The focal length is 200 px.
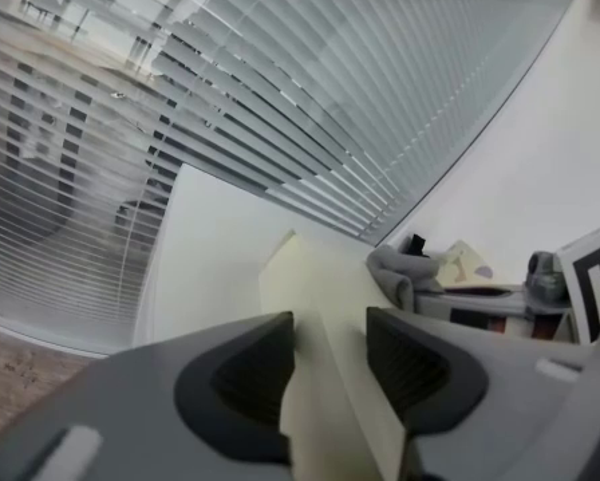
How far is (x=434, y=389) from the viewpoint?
0.166 feet

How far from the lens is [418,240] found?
1.799 feet

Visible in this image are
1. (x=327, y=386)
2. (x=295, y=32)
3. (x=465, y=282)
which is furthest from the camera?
(x=465, y=282)

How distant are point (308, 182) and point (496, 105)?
1.903 ft

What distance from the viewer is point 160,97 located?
0.187 m

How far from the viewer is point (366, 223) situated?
0.508m

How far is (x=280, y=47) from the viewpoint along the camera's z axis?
0.185 m

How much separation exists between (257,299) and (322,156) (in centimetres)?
25.9

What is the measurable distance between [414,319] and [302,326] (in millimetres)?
59

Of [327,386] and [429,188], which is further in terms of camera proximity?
[429,188]

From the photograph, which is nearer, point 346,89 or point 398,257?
point 398,257

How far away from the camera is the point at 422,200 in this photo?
47.1 cm

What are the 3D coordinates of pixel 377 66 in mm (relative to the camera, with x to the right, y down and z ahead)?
(112, -266, 227)

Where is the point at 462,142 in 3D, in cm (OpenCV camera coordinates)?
(43.1, -25.4, 39.6)

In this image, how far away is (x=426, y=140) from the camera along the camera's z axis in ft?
1.203

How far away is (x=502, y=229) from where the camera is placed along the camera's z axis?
0.454m

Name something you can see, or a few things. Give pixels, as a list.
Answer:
- board (327, 303)

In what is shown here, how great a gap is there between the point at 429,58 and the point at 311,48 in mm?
229
